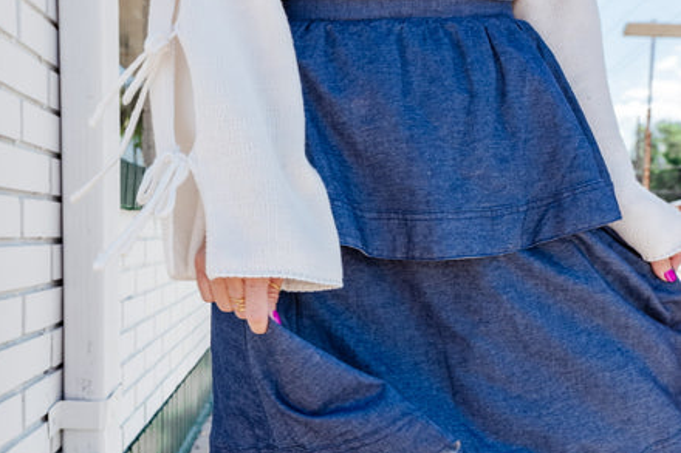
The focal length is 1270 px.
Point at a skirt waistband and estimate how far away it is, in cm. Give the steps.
Location: (389, 6)
Edges: (284, 6), (509, 6)
Size in the image = 509 - 284 = 225 px
Actual size ~ 31.0 cm
Depth = focal length * actual size / size in the image = 1270 * 31.0 / 225 = 175.0 cm
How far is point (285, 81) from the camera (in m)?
1.63
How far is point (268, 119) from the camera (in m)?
1.61
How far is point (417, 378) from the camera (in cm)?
171.9
